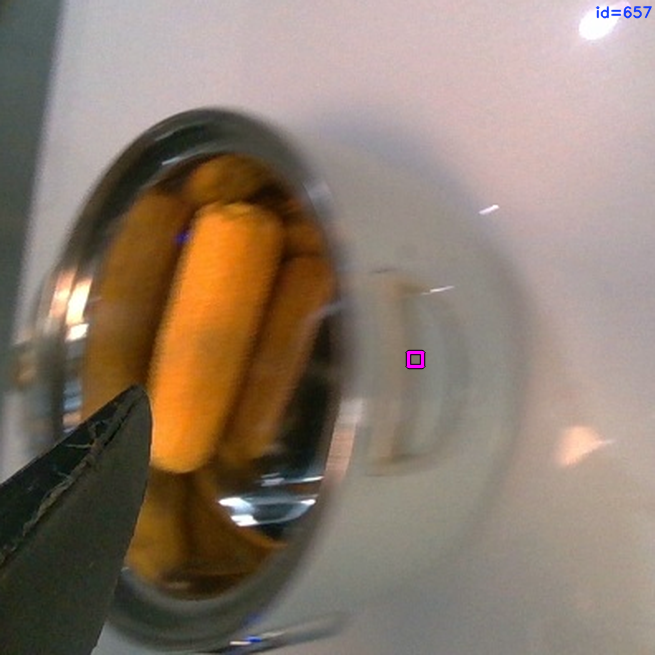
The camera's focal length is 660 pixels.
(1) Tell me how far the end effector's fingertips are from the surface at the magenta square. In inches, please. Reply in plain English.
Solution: 5.9 inches from the fingertips.
